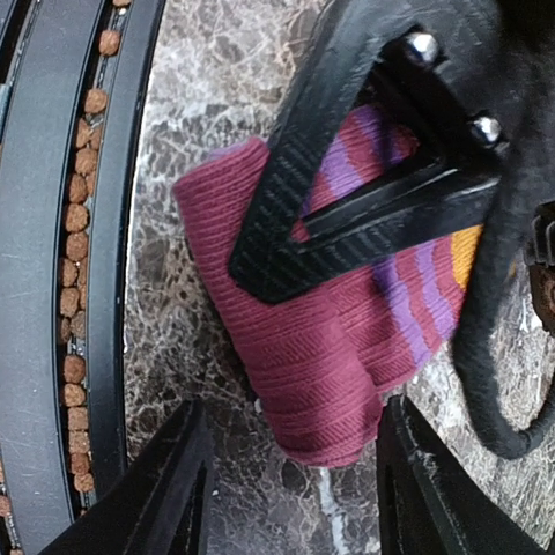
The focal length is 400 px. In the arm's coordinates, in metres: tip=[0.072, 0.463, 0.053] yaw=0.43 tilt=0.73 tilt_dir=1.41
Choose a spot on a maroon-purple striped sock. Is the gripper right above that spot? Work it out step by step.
Maroon-purple striped sock: at (320, 347)
Spot straight below the gripper: (263, 394)
Error right in the picture ≈ 0.012 m
Error up in the picture ≈ 0.012 m
Picture right, in the arm's axes = (cos(yaw), sin(yaw)) = (cos(0.43), sin(0.43)) = (0.909, 0.417)
Picture up, in the arm's axes = (-sin(yaw), cos(yaw)) = (-0.417, 0.909)
Move = error right · picture right + error up · picture up = 0.012 · (0.909, 0.417) + 0.012 · (-0.417, 0.909) = (0.006, 0.016) m
New position = tip + move = (0.072, 0.463) + (0.006, 0.016) = (0.078, 0.479) m
Distance to move = √(0.006² + 0.016²) = 0.017 m
Lined up (within 0.02 m)? 0.017 < 0.02, so yes
